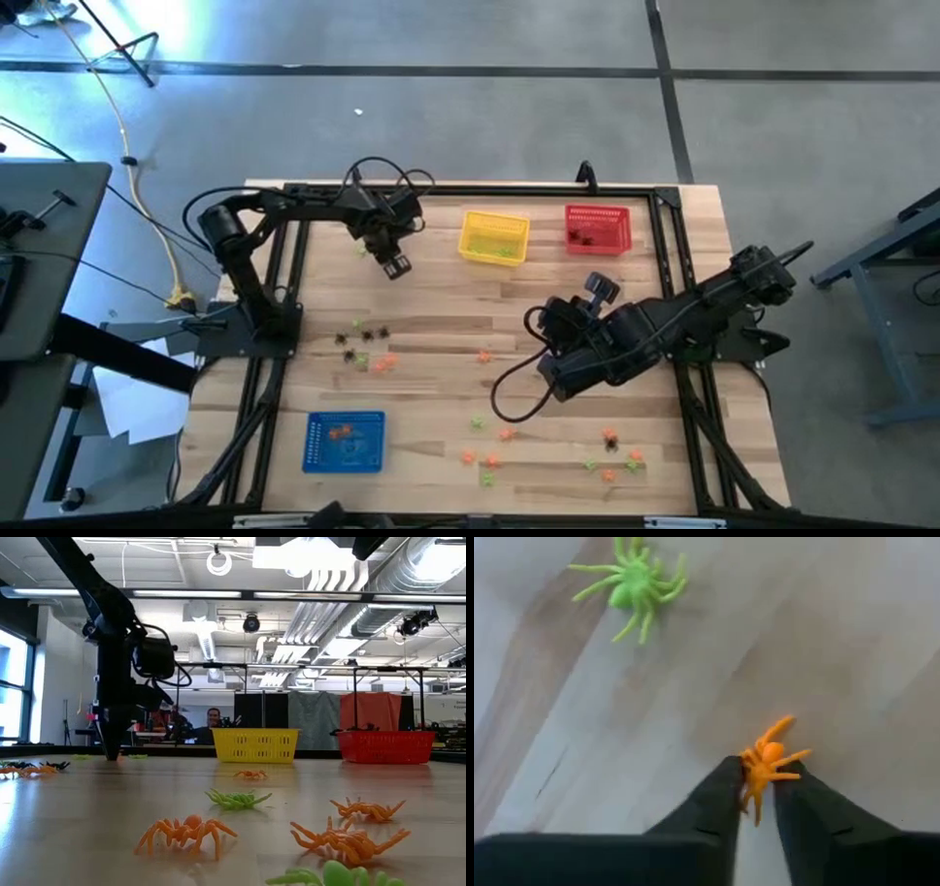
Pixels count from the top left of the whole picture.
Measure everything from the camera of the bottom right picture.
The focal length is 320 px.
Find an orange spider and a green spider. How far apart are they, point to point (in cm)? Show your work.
Orange spider: at (768, 759), depth ≈ 8.7 cm
Green spider: at (639, 586), depth ≈ 7.6 cm
Gap across the image ≈ 5.3 cm
Depth gap = 8.7 - 7.6 = 1.1 cm
Total distance = √(gap across the image² + depth gap²) = √(5.3² + 1.1²) = 5.4 cm
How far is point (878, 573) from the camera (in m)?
0.07
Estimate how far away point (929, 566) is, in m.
0.07
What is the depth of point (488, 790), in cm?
10.5
